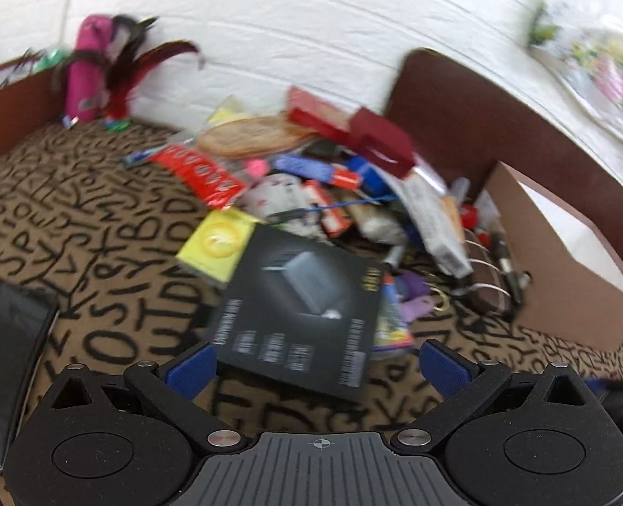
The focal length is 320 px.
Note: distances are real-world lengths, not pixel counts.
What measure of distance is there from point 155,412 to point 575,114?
0.714m

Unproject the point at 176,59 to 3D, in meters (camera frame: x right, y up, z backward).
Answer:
(-0.229, 0.329, -0.442)

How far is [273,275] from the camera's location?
0.204 m

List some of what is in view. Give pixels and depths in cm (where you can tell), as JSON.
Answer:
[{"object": "red packet", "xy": [202, 176], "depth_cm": 26.8}, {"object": "letter-patterned cloth", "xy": [90, 233], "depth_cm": 25.6}, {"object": "brown box", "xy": [3, 116]}, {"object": "yellow packet", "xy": [220, 243], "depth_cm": 26.2}, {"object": "black carton", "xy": [302, 306], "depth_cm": 19.7}, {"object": "container", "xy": [566, 285], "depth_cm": 29.6}]

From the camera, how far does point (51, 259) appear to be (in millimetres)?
216

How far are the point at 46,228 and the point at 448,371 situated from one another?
345mm

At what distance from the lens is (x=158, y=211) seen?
0.309 m

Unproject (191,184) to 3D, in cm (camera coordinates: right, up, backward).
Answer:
(-10.3, 5.9, -26.1)

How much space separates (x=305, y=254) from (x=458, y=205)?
0.348m

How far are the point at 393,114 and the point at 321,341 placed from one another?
0.411 metres

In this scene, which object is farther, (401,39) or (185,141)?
(401,39)

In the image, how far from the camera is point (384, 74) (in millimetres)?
446

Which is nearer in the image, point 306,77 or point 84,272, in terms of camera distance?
point 84,272

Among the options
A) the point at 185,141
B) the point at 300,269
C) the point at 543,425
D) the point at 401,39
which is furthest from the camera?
the point at 401,39

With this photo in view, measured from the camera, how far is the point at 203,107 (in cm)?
49.4

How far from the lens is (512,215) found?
0.410 metres

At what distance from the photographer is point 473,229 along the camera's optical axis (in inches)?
18.87

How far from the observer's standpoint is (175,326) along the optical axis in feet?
0.715
